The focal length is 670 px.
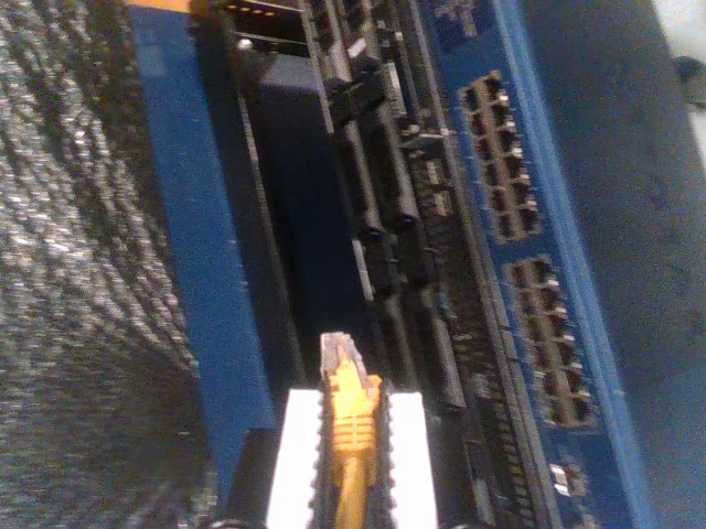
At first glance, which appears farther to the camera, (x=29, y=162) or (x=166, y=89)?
(x=166, y=89)

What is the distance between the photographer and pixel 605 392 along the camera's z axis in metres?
0.324

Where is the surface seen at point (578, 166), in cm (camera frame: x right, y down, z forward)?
(11.5, -5.0, 35.8)

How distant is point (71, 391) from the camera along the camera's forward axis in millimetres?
378

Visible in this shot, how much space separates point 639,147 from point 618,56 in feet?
0.196

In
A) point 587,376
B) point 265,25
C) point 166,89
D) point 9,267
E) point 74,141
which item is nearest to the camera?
point 587,376

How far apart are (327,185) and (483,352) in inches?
9.84

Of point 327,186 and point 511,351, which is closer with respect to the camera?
point 511,351

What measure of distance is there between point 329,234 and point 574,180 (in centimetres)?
24.0

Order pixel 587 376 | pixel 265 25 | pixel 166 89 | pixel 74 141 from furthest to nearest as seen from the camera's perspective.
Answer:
pixel 265 25
pixel 166 89
pixel 74 141
pixel 587 376

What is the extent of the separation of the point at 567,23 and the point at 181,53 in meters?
0.297

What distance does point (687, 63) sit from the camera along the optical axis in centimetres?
56.2

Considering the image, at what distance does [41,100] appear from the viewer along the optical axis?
39.6cm

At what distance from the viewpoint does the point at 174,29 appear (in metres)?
0.532

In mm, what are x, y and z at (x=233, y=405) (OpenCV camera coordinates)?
(-93, 104, 488)

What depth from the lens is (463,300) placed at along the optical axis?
1.193 ft

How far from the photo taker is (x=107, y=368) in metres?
0.394

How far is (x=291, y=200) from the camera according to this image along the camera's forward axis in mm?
530

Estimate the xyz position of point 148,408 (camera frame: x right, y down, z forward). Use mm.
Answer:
(-128, 88, 405)

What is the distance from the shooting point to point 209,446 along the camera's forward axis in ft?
1.399

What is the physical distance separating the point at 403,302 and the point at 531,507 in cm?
12.8

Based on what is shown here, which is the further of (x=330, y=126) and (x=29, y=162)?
(x=330, y=126)

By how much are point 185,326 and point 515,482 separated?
0.729 ft
